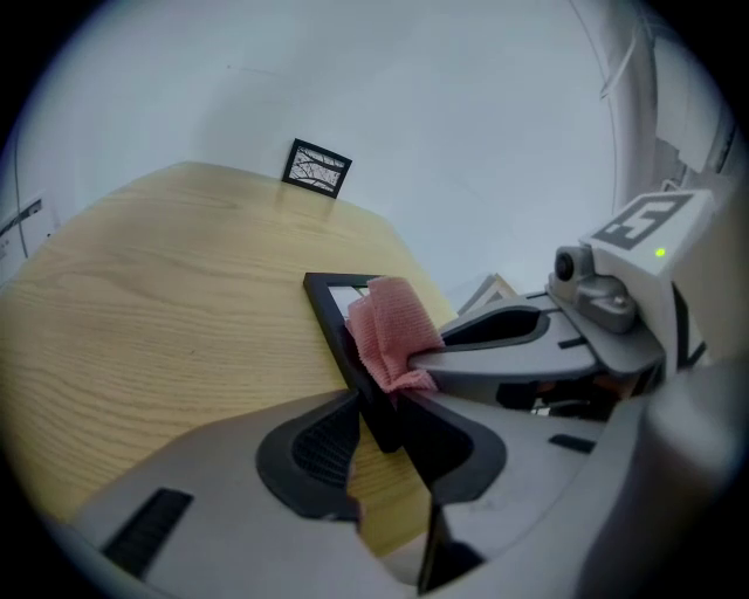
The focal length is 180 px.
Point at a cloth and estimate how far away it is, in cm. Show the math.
Pixel: (391, 331)
Opposite edges: (361, 359), (430, 319)
Apparent size = sqrt((430 - 361)^2 + (359 - 319)^2) = 80 px
Physical size ≈ 5.2 cm
Depth = focal length * physical size / apparent size = 180 * 5.2 / 80 = 11.7 cm
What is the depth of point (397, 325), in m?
0.107
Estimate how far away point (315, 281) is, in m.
0.153
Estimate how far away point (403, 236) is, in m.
0.603
